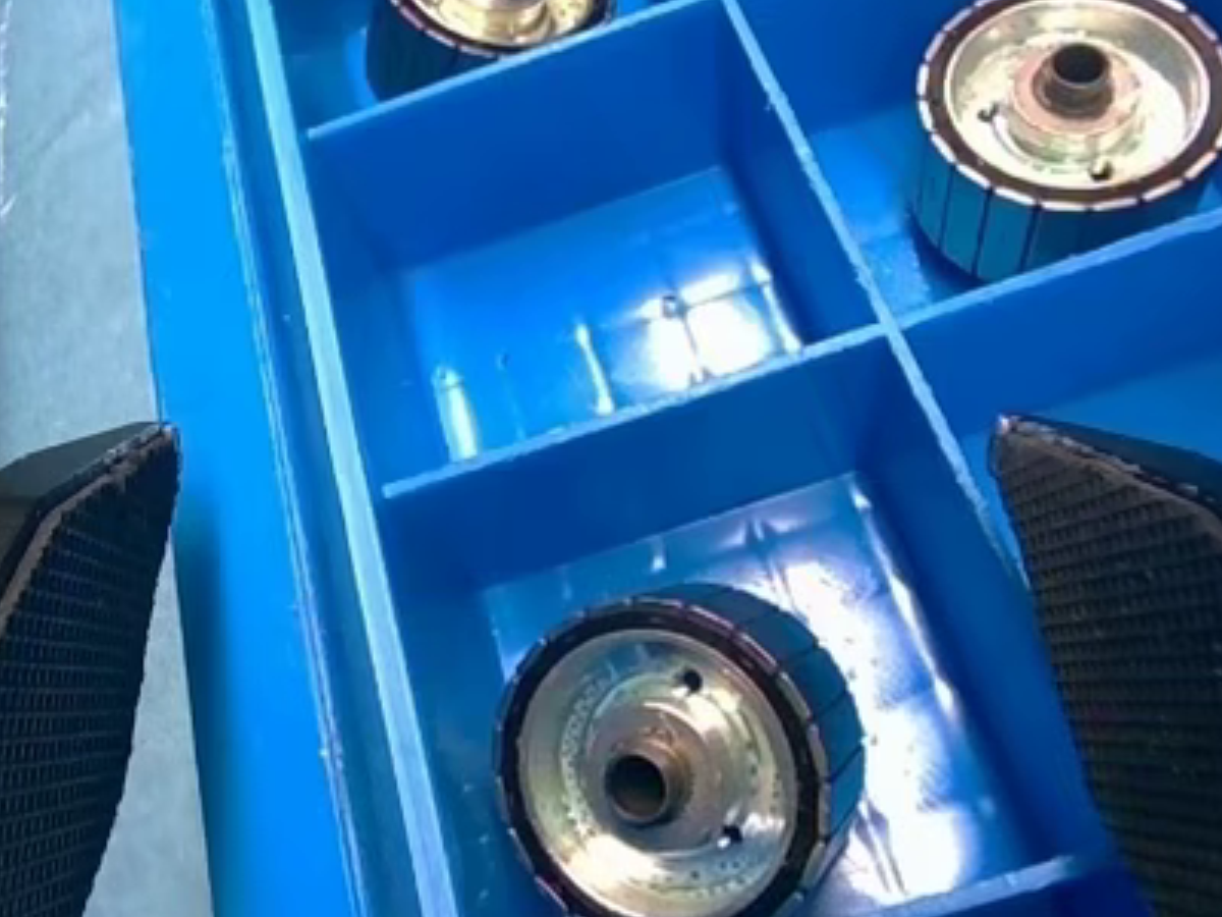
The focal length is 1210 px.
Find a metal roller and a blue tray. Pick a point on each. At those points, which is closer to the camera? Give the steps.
Metal roller: pixel (679, 729), depth ≈ 11.7 cm
Blue tray: pixel (542, 337), depth ≈ 16.9 cm
Comparison: 11.7 < 16.9
Closer to the camera: metal roller
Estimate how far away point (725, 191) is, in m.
0.170
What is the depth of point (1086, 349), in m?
0.136
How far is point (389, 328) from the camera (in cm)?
16.0
